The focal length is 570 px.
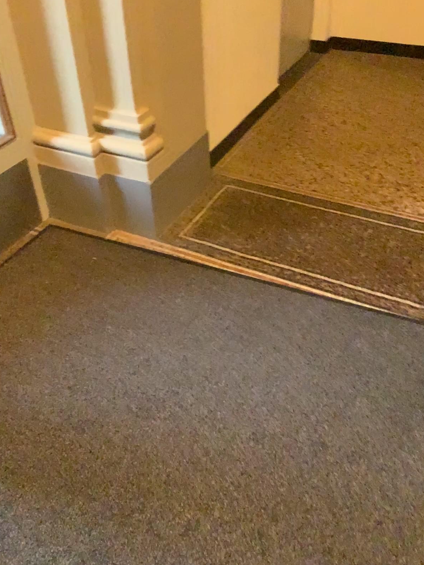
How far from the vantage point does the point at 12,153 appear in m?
2.34

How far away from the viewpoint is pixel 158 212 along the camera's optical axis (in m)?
2.48

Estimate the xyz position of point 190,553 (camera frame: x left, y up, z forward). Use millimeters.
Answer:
(53, -665, 1415)

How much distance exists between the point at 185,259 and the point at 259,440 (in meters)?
0.90

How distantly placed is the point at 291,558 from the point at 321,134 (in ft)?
7.85

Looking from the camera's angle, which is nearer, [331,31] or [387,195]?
[387,195]

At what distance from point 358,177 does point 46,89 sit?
5.01 ft

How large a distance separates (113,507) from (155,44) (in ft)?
5.44

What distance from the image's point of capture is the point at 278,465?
5.24ft

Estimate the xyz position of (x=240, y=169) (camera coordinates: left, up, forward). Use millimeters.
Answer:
(-150, 583, 2903)

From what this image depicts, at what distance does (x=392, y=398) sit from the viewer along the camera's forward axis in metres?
1.76

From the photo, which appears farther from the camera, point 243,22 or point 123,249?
point 243,22

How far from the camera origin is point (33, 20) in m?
2.05

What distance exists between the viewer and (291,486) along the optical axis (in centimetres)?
154

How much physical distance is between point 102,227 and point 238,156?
3.04 feet

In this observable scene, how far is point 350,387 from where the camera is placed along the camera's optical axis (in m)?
1.80

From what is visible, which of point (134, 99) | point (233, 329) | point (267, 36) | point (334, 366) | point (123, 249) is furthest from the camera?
point (267, 36)

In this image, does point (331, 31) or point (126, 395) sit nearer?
point (126, 395)

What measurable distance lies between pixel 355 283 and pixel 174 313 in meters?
0.71

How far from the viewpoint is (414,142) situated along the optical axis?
3.09 m

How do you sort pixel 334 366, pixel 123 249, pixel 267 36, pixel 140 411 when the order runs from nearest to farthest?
pixel 140 411 < pixel 334 366 < pixel 123 249 < pixel 267 36

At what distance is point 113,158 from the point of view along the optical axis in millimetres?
2313

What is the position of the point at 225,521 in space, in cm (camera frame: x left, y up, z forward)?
(-3, -61, 147)
